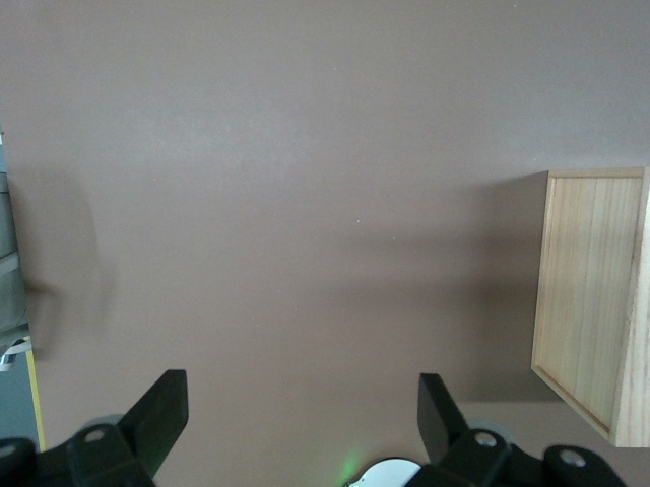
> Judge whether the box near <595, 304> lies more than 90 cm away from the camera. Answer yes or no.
No
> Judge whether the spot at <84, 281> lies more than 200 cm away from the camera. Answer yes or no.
No
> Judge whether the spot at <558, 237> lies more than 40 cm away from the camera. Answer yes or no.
Yes
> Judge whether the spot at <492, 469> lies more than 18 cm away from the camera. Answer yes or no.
No
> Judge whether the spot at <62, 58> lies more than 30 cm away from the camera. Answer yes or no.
Yes
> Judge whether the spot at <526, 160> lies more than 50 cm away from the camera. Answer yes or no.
Yes
